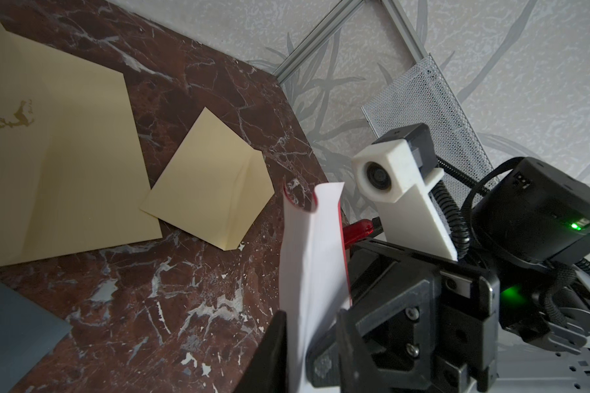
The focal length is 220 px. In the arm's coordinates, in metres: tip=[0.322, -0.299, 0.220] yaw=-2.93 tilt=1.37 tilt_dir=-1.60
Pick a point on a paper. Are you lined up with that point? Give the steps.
Paper: pixel (210, 193)
Where the gripper would land if it went straight down: (313, 320)
Gap right in the image ≈ -0.001 m
Gap up in the image ≈ 0.205 m
Image right, in the arm's axes = (cos(yaw), sin(yaw)) = (cos(-2.93), sin(-2.93)) = (-0.978, -0.210)
Image up, in the arm's axes = (-sin(yaw), cos(yaw)) = (0.210, -0.978)
Move = gap right * image right + gap up * image up = -0.001 * (-0.978, -0.210) + 0.205 * (0.210, -0.978) = (0.044, -0.200) m
Goal = tip + move = (0.322, -0.299) + (0.044, -0.200) = (0.366, -0.499) m
Distance to move = sqrt(0.044^2 + (-0.200)^2) = 0.205 m
Lined up (within 0.02 m)? 0.205 >= 0.02, so no
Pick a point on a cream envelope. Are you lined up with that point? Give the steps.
Cream envelope: pixel (92, 187)
Where the gripper would land if it went straight down: (313, 320)
Gap right in the image ≈ -0.106 m
Gap up in the image ≈ 0.131 m
Image right, in the arm's axes = (cos(yaw), sin(yaw)) = (cos(-2.93), sin(-2.93)) = (-0.978, -0.210)
Image up, in the arm's axes = (-sin(yaw), cos(yaw)) = (0.210, -0.978)
Move = gap right * image right + gap up * image up = -0.106 * (-0.978, -0.210) + 0.131 * (0.210, -0.978) = (0.131, -0.106) m
Goal = tip + move = (0.322, -0.299) + (0.131, -0.106) = (0.453, -0.405) m
Distance to move = sqrt(0.131^2 + (-0.106)^2) = 0.169 m
Lined up (within 0.02 m)? 0.169 >= 0.02, so no
